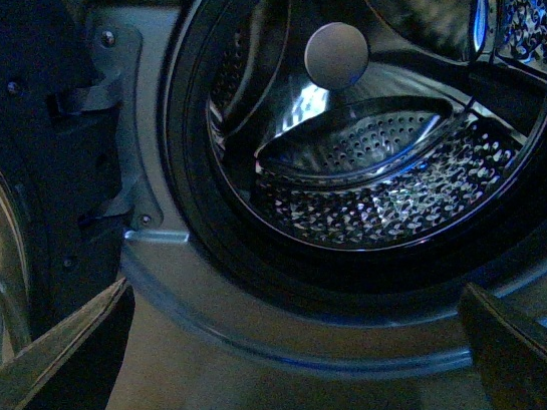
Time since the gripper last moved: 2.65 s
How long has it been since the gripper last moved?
2.65 s
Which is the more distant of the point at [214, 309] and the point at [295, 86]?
point at [295, 86]
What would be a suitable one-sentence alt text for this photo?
A close view through the open door of a front-loading washing machine into its empty, shiny metal interior.
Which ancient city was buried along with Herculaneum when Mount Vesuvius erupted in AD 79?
Pompeii was buried along with Herculaneum in that eruption.
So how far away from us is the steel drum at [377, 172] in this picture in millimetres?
784
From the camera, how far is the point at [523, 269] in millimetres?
384
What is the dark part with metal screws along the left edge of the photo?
A door hinge
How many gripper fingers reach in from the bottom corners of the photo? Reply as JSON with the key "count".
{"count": 2}
